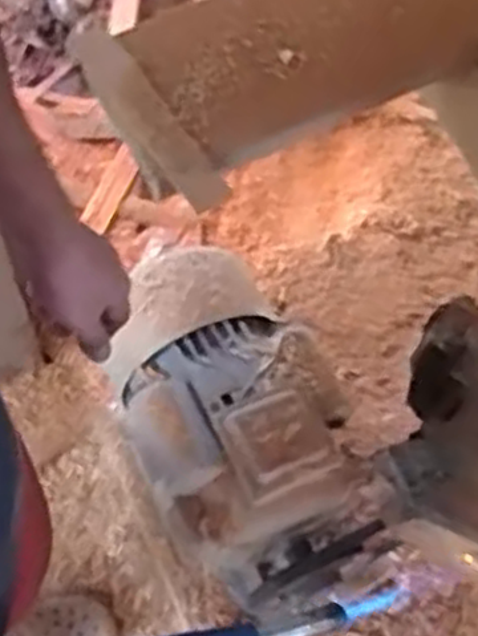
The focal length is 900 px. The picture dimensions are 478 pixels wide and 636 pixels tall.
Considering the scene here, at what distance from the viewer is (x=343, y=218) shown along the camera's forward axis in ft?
5.515

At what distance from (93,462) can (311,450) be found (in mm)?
518

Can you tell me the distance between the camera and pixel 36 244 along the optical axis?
642 millimetres

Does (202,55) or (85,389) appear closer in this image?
(202,55)

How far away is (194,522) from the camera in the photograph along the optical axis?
113.3 cm

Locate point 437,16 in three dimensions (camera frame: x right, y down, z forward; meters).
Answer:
(0.233, -0.350, 1.106)

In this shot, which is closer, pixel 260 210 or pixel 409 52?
pixel 409 52

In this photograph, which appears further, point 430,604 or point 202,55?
point 430,604

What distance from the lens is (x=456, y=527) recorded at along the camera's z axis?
0.602m

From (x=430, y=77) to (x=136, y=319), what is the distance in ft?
1.537

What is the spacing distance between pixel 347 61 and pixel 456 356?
0.505 meters

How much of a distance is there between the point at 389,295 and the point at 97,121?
2.149ft

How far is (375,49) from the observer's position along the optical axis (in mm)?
1078

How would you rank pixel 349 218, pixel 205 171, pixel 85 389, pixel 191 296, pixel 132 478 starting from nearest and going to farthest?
pixel 205 171 → pixel 191 296 → pixel 132 478 → pixel 85 389 → pixel 349 218

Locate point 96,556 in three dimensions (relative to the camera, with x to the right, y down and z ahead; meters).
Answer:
(-0.232, 0.388, 1.420)

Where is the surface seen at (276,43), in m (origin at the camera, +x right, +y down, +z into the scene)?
(0.043, -0.307, 1.061)

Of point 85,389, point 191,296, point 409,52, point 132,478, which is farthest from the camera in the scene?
point 85,389

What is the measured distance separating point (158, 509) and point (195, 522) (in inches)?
8.20

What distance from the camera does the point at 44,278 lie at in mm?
667

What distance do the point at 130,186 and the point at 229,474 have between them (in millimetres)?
782

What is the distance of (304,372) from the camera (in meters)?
1.169

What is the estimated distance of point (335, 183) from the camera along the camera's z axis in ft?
5.683

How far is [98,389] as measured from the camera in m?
1.524
